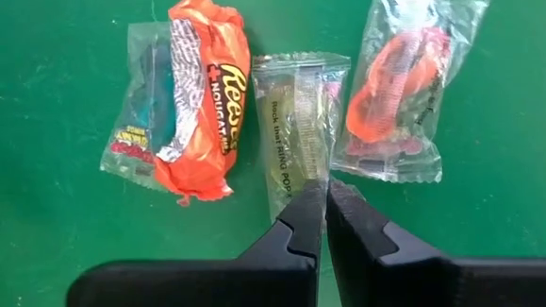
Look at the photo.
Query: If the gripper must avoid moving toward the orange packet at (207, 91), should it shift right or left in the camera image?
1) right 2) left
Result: 1)
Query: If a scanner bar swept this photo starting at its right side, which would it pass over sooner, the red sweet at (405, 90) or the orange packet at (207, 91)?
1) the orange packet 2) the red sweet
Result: 2)
